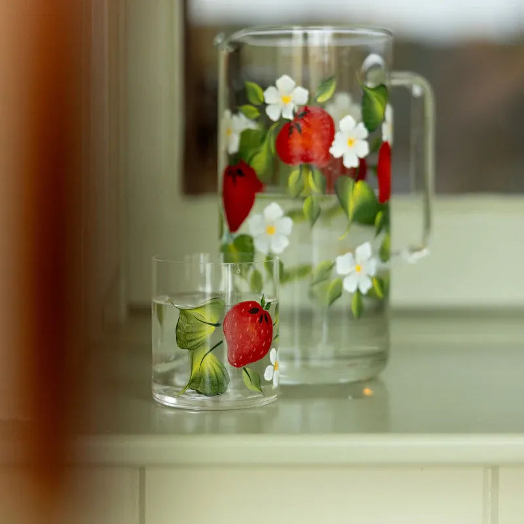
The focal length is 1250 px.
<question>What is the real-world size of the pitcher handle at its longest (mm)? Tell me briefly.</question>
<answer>close to 119 mm</answer>
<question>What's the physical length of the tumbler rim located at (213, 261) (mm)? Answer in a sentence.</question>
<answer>I make the tumbler rim located at (213, 261) about 73 mm.</answer>
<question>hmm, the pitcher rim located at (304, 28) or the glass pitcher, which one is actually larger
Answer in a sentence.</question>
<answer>That's the glass pitcher.</answer>
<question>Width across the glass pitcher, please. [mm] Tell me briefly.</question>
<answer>124 mm or so.</answer>
